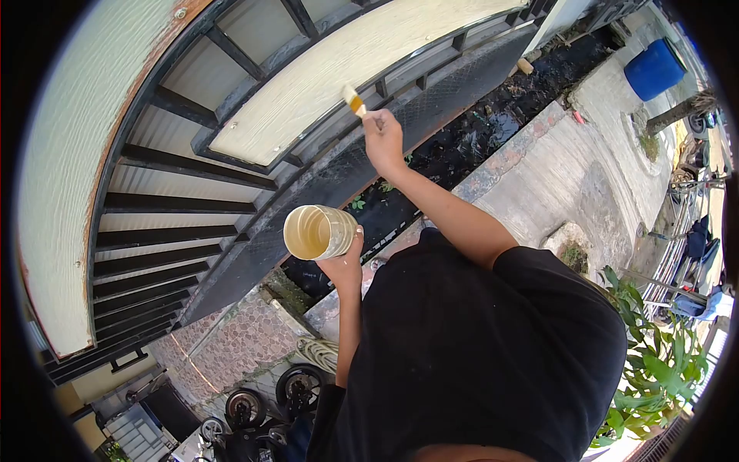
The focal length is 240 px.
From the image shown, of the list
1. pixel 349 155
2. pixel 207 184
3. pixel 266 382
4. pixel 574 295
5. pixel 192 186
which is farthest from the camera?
pixel 266 382

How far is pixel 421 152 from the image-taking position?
1.64m

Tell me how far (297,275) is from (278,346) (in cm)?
61.7

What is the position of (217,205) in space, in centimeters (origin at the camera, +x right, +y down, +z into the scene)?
(-39.3, -6.4, 47.7)

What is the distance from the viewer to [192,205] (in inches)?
15.98

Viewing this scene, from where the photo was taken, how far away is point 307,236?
0.41 metres

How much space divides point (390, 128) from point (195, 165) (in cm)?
36.6

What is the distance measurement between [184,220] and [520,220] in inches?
65.72

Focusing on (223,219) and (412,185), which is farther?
(223,219)

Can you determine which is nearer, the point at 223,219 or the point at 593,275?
the point at 223,219

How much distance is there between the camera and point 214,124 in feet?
0.87

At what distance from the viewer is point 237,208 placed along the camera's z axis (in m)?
0.54

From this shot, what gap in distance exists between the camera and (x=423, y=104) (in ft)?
2.53

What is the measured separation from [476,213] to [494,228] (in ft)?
0.14

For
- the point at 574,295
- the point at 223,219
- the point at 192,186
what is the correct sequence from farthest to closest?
the point at 223,219 > the point at 192,186 > the point at 574,295

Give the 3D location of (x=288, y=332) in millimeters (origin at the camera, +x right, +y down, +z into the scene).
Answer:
(-664, 736, 1532)

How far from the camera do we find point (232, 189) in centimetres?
52.4

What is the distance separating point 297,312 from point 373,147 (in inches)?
58.04

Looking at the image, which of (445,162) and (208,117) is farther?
(445,162)

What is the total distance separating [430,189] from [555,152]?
61.09 inches

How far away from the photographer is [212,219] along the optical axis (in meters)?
0.54

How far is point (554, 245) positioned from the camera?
1.24 meters

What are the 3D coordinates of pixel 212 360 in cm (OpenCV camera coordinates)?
(-170.4, 131.4, 170.5)
